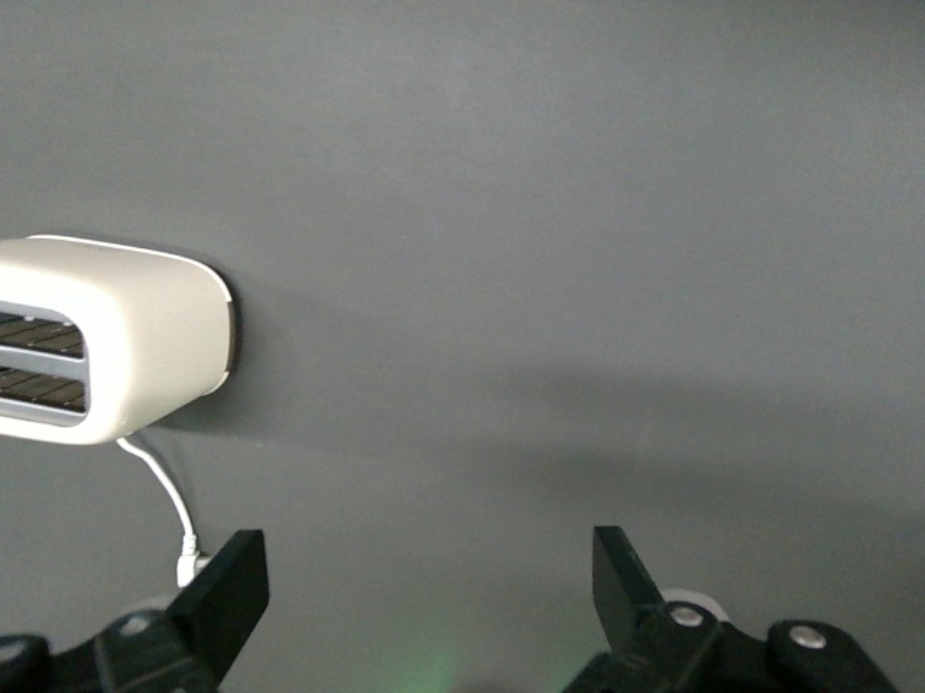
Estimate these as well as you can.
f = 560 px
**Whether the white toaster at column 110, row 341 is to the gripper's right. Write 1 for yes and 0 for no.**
0

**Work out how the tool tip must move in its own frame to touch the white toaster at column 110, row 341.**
238 mm left; 50 mm up; 227 mm forward

